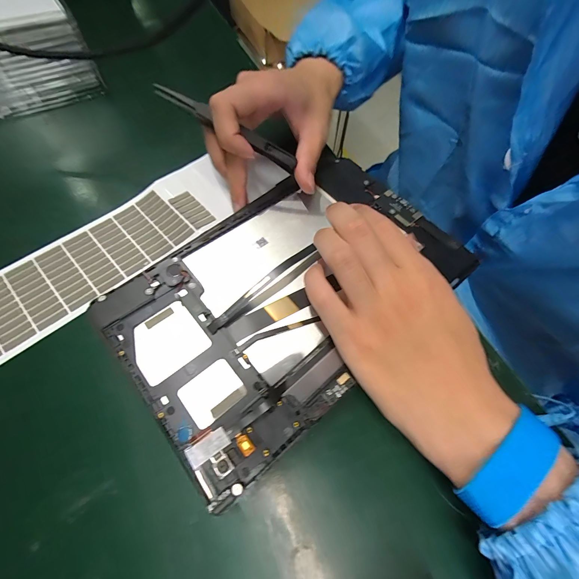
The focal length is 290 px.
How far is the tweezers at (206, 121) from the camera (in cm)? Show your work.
Opposite edges: (153, 84), (295, 166)
Real span across the view ≈ 12.3 cm
Span in the image = sqrt((295 - 153)^2 + (166 - 84)^2) = 164 px
Distance = focal length * real span / span in the image = 290 * 12.3 / 164 = 21.8 cm
